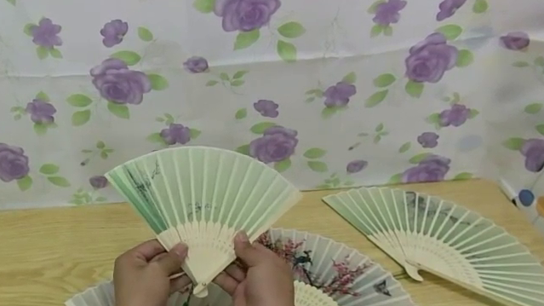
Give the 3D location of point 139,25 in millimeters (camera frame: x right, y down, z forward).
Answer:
(-172, -185, 532)

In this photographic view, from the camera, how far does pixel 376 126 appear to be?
0.730 metres

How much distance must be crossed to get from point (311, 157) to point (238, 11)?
1.011 feet

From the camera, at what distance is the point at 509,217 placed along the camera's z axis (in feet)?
2.639

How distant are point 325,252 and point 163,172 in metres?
0.315

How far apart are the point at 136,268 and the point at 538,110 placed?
0.645 m

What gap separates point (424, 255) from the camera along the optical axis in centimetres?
69.4

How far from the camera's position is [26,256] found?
0.606 m

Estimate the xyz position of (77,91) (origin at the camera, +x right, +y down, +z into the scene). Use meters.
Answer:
(-0.282, -0.101, 0.573)

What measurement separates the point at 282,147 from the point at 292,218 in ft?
0.458

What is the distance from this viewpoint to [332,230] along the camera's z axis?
72.8cm

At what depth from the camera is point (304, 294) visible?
0.612 m

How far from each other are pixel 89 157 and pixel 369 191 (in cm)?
50.1

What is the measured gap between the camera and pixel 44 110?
58.3cm

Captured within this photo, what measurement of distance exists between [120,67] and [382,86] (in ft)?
1.270

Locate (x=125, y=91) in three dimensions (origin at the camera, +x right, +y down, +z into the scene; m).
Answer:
(-0.214, -0.101, 0.592)

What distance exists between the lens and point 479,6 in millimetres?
646

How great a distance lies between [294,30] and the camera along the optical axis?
23.14 inches
